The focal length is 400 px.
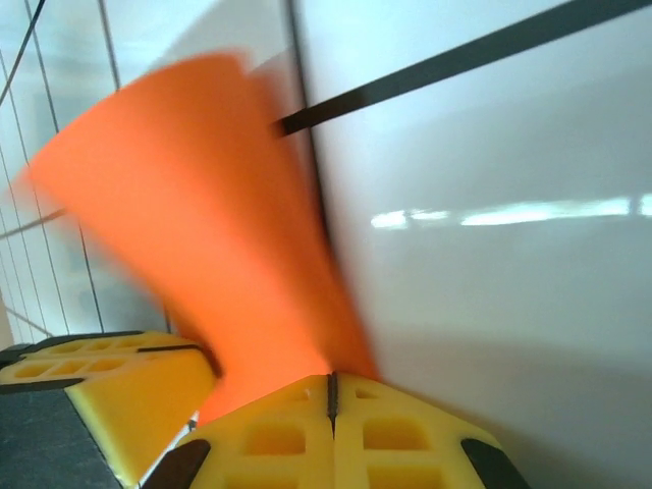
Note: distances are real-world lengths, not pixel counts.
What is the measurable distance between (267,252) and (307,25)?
4.8cm

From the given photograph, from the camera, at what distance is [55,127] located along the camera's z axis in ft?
0.74

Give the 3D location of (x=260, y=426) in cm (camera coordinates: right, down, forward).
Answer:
(-1.1, 3.1, 7.0)

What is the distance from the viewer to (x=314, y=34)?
3.18 inches

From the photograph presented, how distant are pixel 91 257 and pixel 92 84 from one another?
97mm

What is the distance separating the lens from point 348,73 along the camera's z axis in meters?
0.08

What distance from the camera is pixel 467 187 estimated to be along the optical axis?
6.5 centimetres

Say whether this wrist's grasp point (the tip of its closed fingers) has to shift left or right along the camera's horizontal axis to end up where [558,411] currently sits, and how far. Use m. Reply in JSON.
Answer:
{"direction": "right", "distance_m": 0.034}

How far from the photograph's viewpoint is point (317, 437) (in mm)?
64

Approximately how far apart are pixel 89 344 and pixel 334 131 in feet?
0.42

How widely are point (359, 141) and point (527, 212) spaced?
1.34 inches

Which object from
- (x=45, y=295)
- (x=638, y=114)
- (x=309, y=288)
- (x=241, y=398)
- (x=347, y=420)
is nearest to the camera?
(x=638, y=114)

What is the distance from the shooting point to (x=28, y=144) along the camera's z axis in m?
0.28

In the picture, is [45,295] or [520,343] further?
[45,295]

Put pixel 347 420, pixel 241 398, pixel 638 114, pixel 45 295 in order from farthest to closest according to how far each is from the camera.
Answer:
pixel 45 295
pixel 241 398
pixel 347 420
pixel 638 114

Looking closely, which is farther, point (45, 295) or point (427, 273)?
point (45, 295)

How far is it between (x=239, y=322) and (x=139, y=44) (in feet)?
0.33

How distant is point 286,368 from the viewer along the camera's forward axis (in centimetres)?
10.8

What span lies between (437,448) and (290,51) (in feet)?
0.27

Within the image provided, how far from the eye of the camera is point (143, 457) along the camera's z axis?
0.12 m

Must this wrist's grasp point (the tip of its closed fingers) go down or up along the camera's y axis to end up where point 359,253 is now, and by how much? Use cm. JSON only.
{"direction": "up", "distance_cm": 3.3}

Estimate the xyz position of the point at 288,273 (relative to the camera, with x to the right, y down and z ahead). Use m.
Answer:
(-0.008, 0.006, 0.091)

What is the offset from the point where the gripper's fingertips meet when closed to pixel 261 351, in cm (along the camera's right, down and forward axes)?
(-2.0, -0.5, 2.1)

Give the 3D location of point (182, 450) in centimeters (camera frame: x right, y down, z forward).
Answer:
(-2.2, 3.1, 6.1)

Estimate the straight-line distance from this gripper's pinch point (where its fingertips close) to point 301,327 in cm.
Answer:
1.8

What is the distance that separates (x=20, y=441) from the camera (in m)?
0.11
